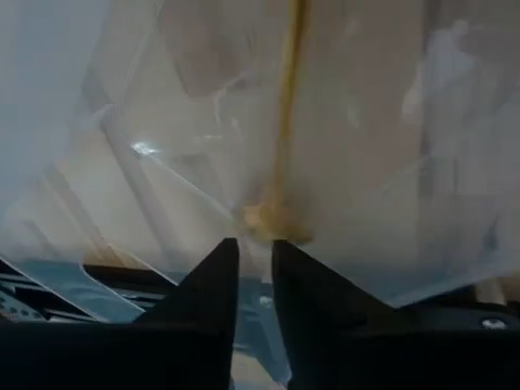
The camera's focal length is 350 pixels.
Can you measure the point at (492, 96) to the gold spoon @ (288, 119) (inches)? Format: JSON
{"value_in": 2.8}

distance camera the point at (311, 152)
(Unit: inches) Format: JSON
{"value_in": 6.1}

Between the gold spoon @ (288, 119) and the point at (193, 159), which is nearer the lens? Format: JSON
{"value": "gold spoon @ (288, 119)"}

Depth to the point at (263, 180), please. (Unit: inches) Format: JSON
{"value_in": 6.8}

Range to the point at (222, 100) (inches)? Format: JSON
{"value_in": 5.9}

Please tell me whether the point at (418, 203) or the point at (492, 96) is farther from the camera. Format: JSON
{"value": "point at (418, 203)"}

